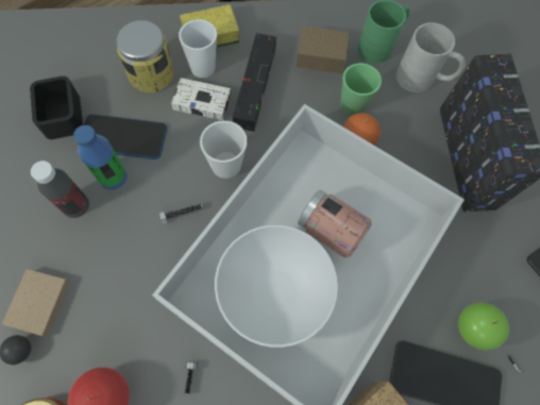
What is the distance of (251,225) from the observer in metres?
0.784

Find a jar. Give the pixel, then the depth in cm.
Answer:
(145, 55), 78.5 cm

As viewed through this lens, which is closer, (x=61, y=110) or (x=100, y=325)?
(x=100, y=325)

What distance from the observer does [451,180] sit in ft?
2.727

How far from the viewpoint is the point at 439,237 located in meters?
0.711

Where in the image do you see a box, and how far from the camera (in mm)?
[254,82], 851 mm

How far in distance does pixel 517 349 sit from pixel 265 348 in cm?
39.0

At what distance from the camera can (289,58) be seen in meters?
0.918

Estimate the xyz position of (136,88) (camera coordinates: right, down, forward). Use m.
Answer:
(-0.253, -0.216, 0.872)

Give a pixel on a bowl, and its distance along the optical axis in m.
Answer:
(275, 286), 0.743 m

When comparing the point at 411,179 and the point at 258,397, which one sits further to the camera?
the point at 411,179

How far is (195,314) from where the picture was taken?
2.383ft

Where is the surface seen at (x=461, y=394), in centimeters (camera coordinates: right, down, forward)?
(28.3, 28.5, 69.2)

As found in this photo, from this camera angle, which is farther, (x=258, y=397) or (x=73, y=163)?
(x=73, y=163)

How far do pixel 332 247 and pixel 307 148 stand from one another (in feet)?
0.667

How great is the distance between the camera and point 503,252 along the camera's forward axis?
0.785 metres

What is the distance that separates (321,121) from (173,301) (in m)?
0.386

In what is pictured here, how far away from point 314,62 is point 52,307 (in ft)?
2.065

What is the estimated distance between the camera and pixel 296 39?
0.936 meters

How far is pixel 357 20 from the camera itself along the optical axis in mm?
958
